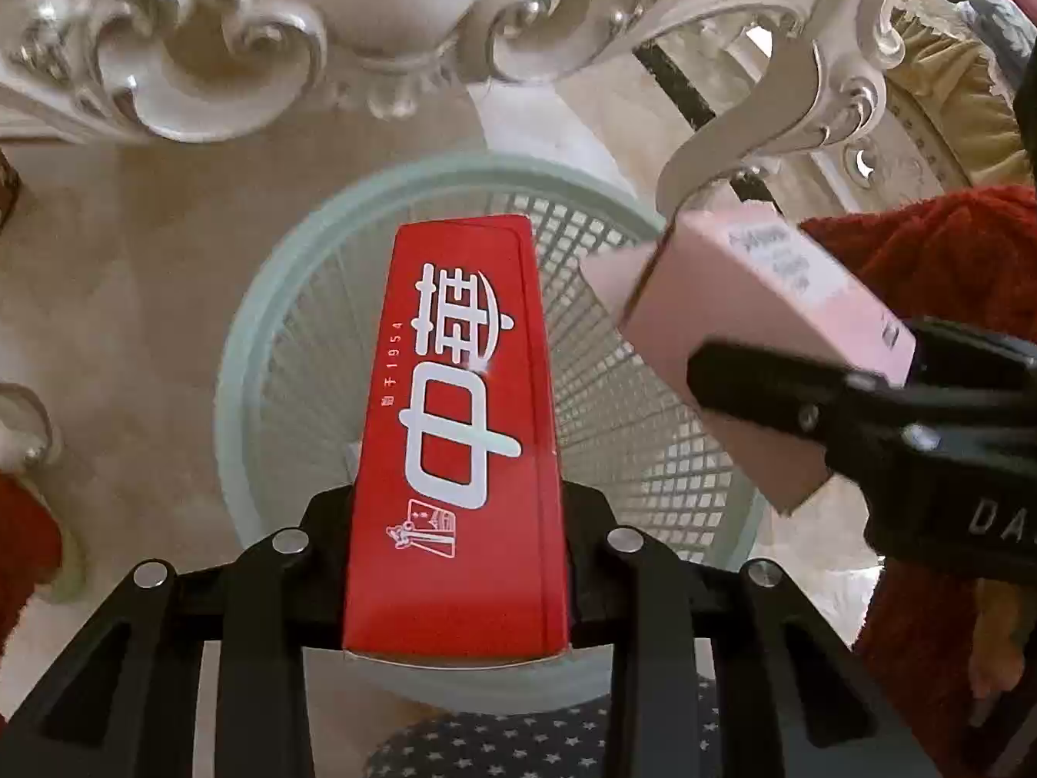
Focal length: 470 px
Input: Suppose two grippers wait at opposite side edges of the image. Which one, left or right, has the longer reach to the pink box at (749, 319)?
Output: left
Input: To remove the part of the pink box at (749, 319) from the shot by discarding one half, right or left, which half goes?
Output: right
